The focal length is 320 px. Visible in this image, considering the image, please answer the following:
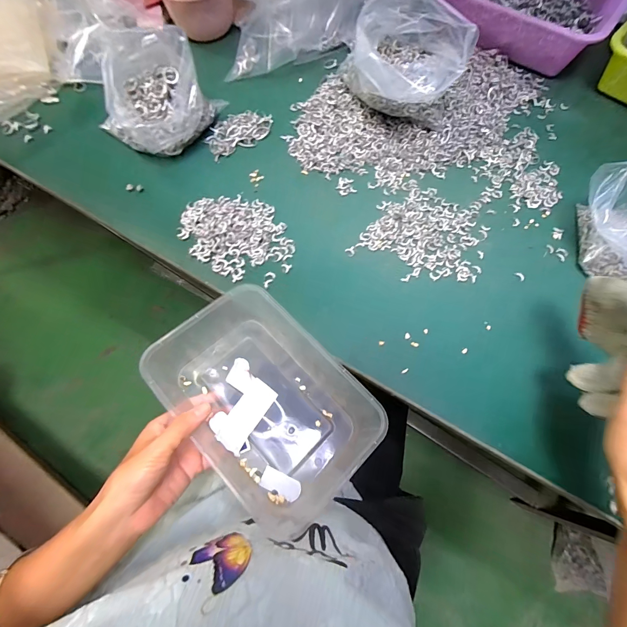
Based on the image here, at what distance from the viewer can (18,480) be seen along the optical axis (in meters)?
0.860

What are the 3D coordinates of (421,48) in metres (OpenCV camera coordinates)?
(0.160, -0.393, 0.475)

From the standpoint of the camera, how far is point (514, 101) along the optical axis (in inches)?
21.25

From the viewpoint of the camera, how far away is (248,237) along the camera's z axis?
0.453 m

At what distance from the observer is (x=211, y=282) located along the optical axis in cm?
43.7

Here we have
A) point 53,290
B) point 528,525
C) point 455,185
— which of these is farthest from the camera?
point 53,290

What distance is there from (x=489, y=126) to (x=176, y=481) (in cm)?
64.3

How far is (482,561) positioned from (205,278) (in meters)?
1.095

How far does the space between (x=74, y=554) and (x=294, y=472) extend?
182 millimetres

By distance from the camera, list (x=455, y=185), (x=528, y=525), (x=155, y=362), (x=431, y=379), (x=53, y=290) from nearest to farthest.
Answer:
(x=155, y=362) → (x=431, y=379) → (x=455, y=185) → (x=528, y=525) → (x=53, y=290)

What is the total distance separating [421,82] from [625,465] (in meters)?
0.498

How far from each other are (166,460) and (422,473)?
0.923 metres

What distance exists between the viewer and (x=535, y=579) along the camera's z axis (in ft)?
2.874

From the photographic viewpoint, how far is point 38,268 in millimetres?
1300

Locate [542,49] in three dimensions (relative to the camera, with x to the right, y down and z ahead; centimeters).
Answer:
(38.3, -44.1, 53.4)

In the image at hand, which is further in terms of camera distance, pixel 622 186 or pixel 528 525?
pixel 528 525

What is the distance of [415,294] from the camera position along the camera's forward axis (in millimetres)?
420

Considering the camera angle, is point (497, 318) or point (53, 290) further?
point (53, 290)

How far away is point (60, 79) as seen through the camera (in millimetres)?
560

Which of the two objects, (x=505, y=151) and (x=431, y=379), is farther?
(x=505, y=151)

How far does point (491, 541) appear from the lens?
36.34 inches

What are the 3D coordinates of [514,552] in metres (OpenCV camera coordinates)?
(0.567, 0.675, 0.904)

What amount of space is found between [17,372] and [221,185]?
1193mm
